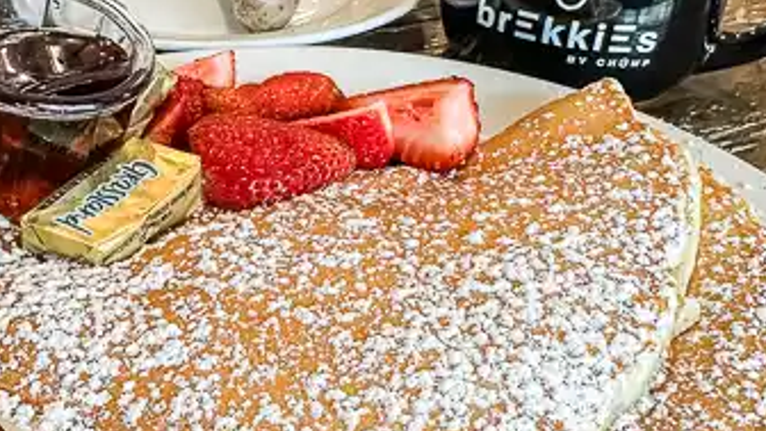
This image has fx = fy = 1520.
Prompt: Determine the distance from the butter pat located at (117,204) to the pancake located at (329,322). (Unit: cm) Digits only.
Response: 6.5

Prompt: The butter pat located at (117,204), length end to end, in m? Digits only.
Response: 0.047

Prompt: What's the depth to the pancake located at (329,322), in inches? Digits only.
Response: 13.5

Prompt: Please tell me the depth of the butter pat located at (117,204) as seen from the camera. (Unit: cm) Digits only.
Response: 37.0

